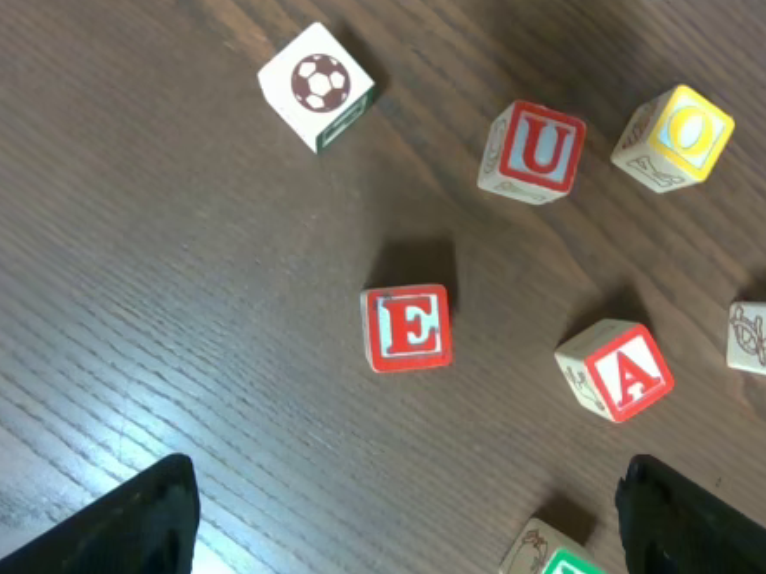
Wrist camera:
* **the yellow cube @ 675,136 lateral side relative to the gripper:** right
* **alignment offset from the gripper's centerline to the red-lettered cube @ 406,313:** right by 0.1 centimeters, down by 2.7 centimeters
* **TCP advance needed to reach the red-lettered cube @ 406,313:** 11.1 centimeters
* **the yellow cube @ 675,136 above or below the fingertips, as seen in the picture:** above
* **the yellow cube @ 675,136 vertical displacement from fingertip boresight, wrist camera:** up by 2.9 centimeters
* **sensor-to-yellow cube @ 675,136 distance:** 22.2 centimeters
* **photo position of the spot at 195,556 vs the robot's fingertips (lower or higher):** lower
